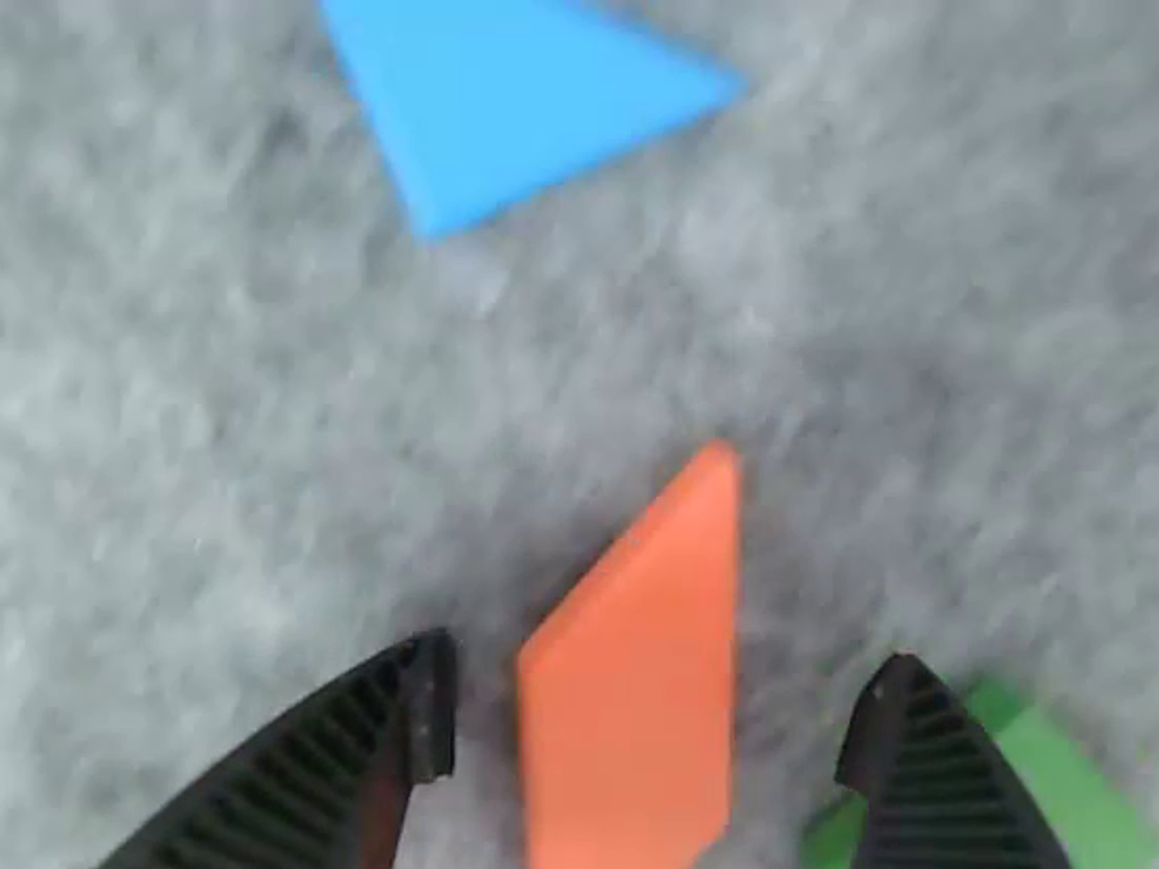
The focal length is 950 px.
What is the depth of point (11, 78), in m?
0.094
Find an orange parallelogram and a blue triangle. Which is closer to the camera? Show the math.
Orange parallelogram: pixel (629, 668), depth: about 11.5 cm
Blue triangle: pixel (493, 99), depth: about 9.2 cm
Comparison: 9.2 < 11.5
Closer to the camera: blue triangle
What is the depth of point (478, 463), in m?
0.113
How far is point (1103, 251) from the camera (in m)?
0.115
